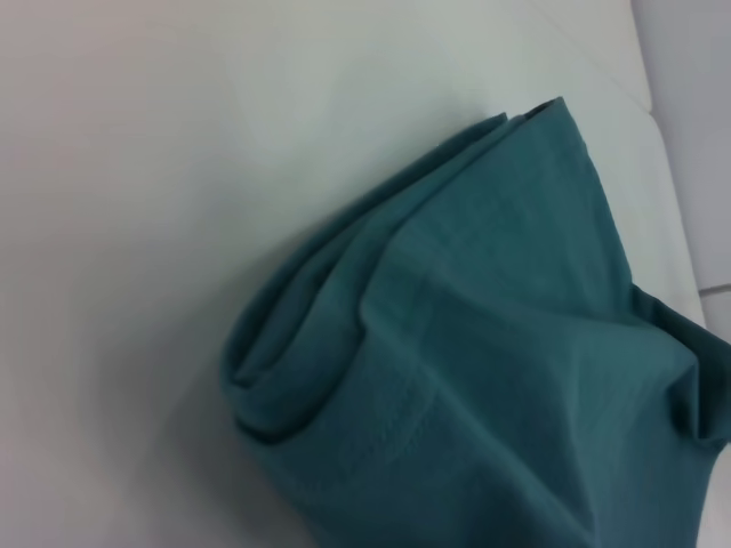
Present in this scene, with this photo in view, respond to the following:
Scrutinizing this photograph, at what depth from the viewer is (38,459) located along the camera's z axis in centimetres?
14.3

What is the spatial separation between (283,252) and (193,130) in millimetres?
45

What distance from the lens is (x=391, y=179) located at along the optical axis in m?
0.274

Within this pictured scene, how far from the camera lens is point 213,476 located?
0.575ft

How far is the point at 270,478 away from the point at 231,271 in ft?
0.193

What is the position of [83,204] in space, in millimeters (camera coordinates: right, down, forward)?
(-64, -17, 165)

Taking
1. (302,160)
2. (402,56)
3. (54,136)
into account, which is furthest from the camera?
(402,56)

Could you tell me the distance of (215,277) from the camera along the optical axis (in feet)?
0.625

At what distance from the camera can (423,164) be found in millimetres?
298

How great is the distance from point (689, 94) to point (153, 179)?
0.637 meters

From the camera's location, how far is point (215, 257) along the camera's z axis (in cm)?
19.2

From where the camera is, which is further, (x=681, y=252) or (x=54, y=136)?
(x=681, y=252)

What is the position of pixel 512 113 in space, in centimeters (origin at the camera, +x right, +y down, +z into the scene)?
(8.7, -9.3, 39.3)

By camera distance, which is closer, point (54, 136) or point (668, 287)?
point (54, 136)

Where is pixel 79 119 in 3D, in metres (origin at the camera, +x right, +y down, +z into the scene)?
(-0.067, -0.038, 0.169)

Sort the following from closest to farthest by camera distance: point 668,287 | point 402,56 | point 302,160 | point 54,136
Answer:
point 54,136 → point 302,160 → point 402,56 → point 668,287

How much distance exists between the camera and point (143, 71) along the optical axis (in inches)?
7.41

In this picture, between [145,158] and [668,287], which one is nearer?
[145,158]

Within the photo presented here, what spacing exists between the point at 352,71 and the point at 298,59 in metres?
0.032

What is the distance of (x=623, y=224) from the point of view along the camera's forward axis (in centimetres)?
51.7

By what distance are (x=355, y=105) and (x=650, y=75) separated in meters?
0.542

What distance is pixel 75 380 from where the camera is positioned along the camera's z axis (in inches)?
6.02
